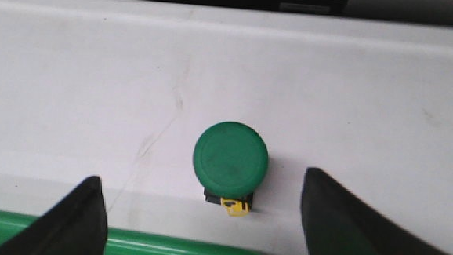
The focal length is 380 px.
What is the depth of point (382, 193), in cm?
24.4
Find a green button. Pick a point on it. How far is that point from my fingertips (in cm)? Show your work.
Where the fingertips would meet: at (207, 201), depth ≈ 11.7 cm
Green button: at (230, 155), depth ≈ 18.5 cm
Forward = object depth - fingertip depth = 18.5 - 11.7 = 6.8 cm
Right of the fingertips ≈ 1.2 cm
Down from the fingertips ≈ -0.3 cm
Distance = √(forward² + right² + down²) = √(6.8² + 1.2² + (-0.3)²) = 6.9 cm
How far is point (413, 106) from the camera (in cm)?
26.2
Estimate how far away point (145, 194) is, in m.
0.252
